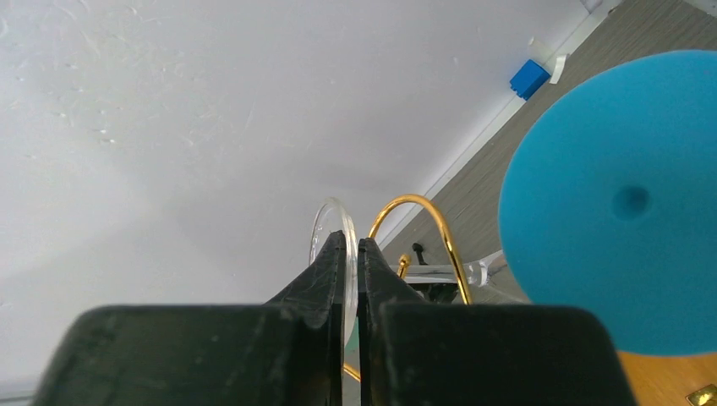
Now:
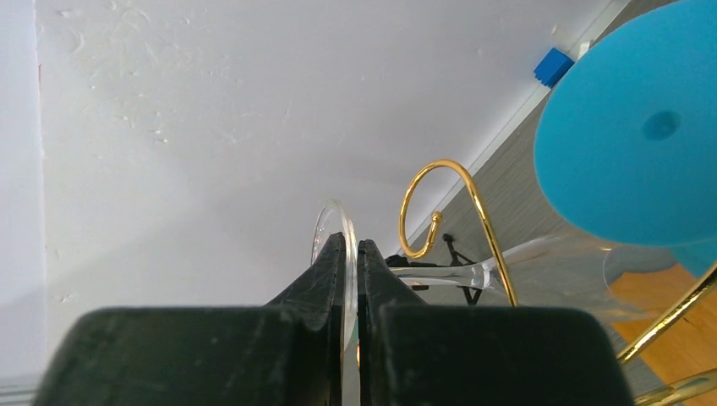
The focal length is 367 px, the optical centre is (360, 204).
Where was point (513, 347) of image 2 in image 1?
on the gripper
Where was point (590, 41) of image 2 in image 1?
[566, 55]
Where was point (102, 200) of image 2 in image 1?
[39, 203]
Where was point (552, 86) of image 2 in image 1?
[527, 98]
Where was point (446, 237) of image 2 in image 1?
[416, 246]
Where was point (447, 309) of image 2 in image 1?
on the gripper
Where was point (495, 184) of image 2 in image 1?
[467, 196]
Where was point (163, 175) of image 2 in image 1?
[111, 178]
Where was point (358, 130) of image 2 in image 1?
[327, 136]
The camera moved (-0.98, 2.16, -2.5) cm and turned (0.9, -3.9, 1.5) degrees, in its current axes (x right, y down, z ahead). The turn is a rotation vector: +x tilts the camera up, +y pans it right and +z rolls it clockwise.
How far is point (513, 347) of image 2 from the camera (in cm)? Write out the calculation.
Same point in image 1: it moves with the camera, so can't triangulate
Depth by eye: about 3.2 cm
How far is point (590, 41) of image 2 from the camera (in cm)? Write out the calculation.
Same point in image 1: (566, 55)
Lens distortion: small
Without the rotation = (566, 55) rotated by (-0.9, 3.9, -1.5) degrees = (595, 50)
Shift in y = 50 - 41 = 9 px, too small to triangulate
Depth by eye: about 46.8 cm
